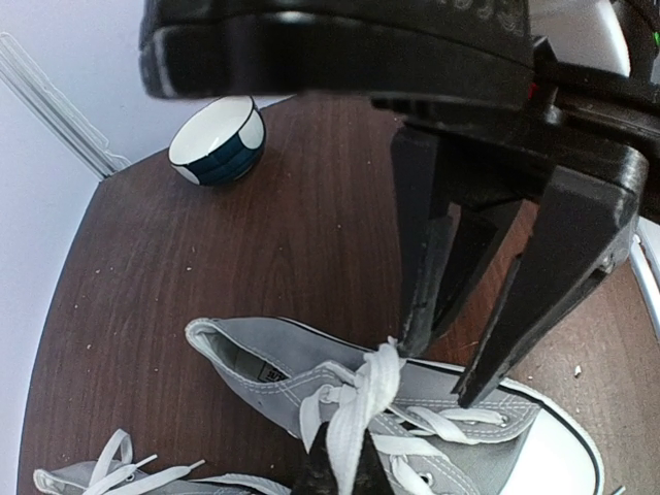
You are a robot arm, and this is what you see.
Camera distance of the blue-and-white bowl @ column 217, row 140 in inches? Answer in JSON. -> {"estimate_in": 13.3}
Please identify which of the spot at column 309, row 378 and the spot at column 559, row 165 is nearest the camera. Answer in JSON. -> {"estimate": "spot at column 559, row 165"}
Looking at this photo, is the spot at column 316, row 338 or the spot at column 72, row 62 farther from where the picture was taken? Answer in JSON. -> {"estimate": "spot at column 72, row 62"}
